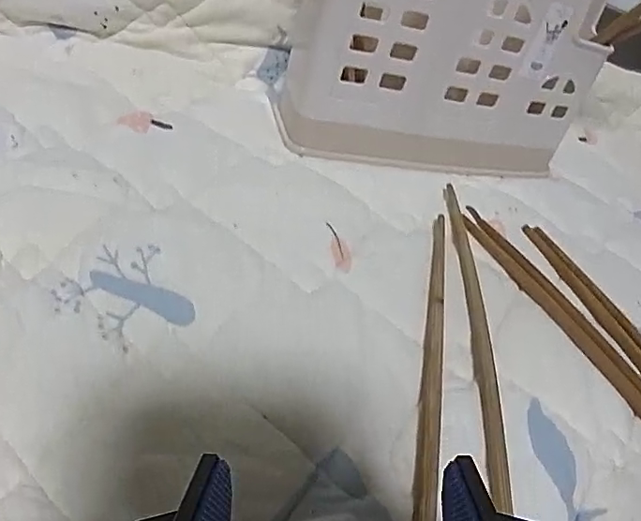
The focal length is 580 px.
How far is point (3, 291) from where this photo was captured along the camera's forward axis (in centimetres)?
21.0

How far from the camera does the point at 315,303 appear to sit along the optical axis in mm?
245

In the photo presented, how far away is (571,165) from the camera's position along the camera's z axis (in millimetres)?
415

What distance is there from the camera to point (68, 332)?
0.20m

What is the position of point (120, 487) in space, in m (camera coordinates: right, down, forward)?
(-0.064, 0.071, 0.166)

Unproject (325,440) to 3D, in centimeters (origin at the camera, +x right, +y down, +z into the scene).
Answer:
(0.2, 6.3, 19.7)

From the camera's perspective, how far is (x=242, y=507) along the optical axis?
6.73 inches

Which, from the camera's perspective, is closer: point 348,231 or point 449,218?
point 348,231

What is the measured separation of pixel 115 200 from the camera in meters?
0.26

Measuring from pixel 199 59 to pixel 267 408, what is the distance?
260 mm

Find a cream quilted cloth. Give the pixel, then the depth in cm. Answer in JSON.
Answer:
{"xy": [32, 245], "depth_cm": 23.1}

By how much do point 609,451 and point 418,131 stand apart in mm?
206

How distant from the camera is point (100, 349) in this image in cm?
20.3

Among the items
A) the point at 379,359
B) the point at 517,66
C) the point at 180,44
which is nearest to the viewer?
the point at 379,359

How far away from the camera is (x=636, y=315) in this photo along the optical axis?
0.29 metres

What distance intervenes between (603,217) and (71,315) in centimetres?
33.7

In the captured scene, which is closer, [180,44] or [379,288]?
[379,288]

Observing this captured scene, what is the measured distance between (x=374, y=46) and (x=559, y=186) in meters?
0.18
